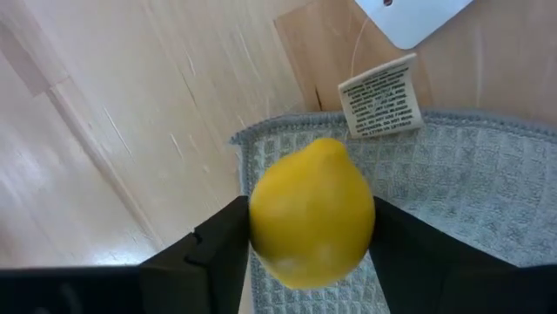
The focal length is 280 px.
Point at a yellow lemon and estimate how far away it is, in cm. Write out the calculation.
Pixel: (312, 208)
Edges: (255, 249), (368, 186)
Size in the image = sqrt((368 - 255)**2 + (249 - 186)**2) = 129 px
Actual size ~ 4.3 cm
Depth = focal length * actual size / size in the image = 280 * 4.3 / 129 = 9.3 cm
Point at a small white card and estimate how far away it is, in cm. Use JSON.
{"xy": [372, 112], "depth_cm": 11.6}
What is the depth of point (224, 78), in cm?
14.4
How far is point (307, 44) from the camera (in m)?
0.132
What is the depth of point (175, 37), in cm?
14.1
